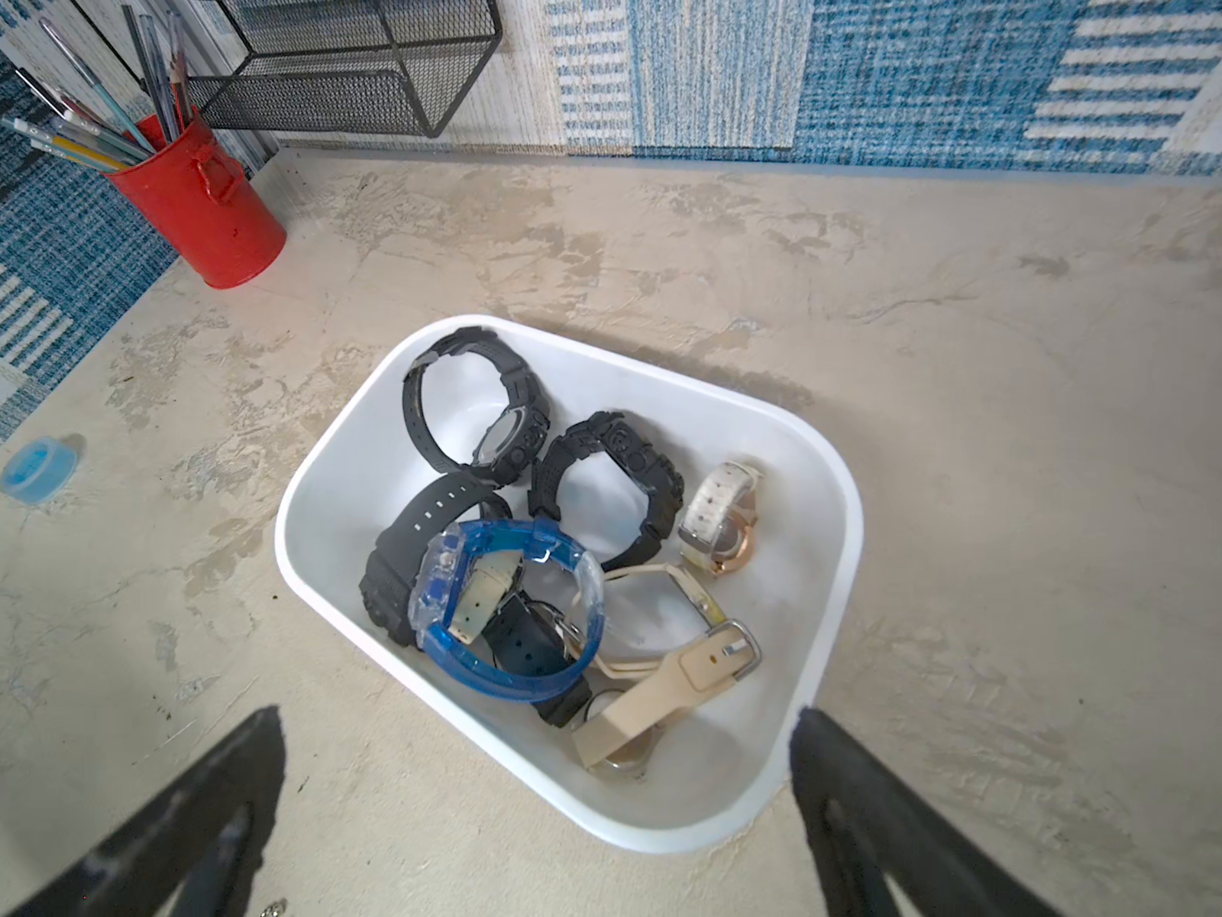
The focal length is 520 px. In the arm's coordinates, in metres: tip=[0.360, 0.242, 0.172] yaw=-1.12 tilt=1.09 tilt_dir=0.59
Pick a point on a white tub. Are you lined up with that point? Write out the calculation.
White tub: at (788, 578)
Where the gripper would land if it went straight down: (628, 798)
Gap right in the image ≈ 0.081 m
Gap up in the image ≈ 0.082 m
Image right, in the arm's axes = (cos(yaw), sin(yaw)) = (cos(-1.12), sin(-1.12)) = (0.436, -0.900)
Image up, in the arm's axes = (-sin(yaw), cos(yaw)) = (0.900, 0.436)
Move = gap right × image right + gap up × image up = 0.081 × (0.436, -0.900) + 0.082 × (0.900, 0.436) = (0.109, -0.037) m
Goal = tip + move = (0.360, 0.242) + (0.109, -0.037) = (0.469, 0.205) m
Length of the move = √(0.109² + (-0.037)²) = 0.115 m
Lined up (within 0.02 m)? 0.115 ≥ 0.02, so no
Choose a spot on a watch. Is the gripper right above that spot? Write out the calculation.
Watch: at (513, 437)
Where the gripper would land if it went straight down: (628, 798)
Gap right in the image ≈ -0.046 m
Gap up in the image ≈ 0.156 m
Image right, in the arm's axes = (cos(yaw), sin(yaw)) = (cos(-1.12), sin(-1.12)) = (0.436, -0.900)
Image up, in the arm's axes = (-sin(yaw), cos(yaw)) = (0.900, 0.436)
Move = gap right × image right + gap up × image up = -0.046 × (0.436, -0.900) + 0.156 × (0.900, 0.436) = (0.120, 0.109) m
Goal = tip + move = (0.360, 0.242) + (0.120, 0.109) = (0.480, 0.351) m
Length of the move = √(0.120² + 0.109²) = 0.162 m
Lined up (within 0.02 m)? 0.162 ≥ 0.02, so no
